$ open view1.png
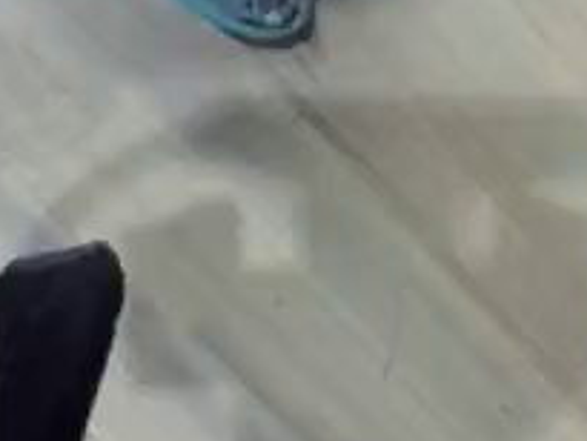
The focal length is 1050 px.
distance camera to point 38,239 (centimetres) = 40
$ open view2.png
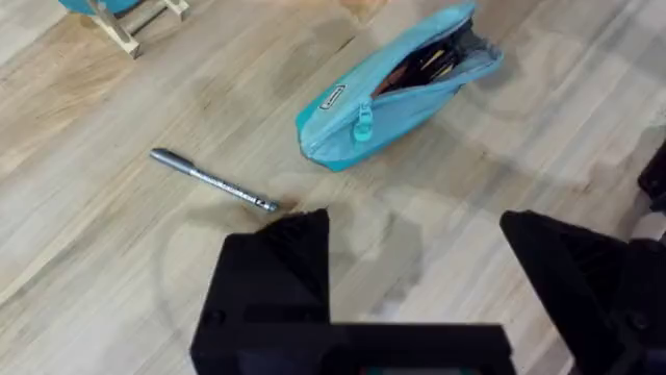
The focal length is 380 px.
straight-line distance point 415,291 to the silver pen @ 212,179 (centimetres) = 25
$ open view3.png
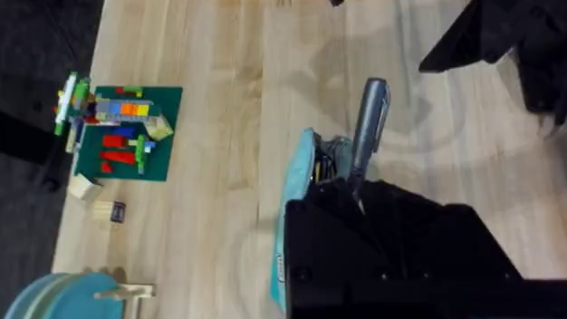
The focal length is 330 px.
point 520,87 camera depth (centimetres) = 48
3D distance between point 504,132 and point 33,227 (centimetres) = 182
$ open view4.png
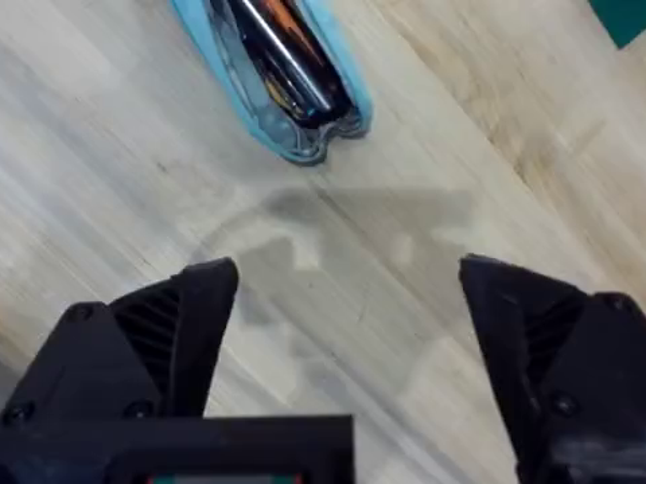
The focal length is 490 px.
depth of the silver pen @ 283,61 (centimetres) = 35
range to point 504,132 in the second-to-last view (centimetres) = 46
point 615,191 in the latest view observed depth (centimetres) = 42
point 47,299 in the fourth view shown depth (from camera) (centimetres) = 40
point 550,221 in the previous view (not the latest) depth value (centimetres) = 42
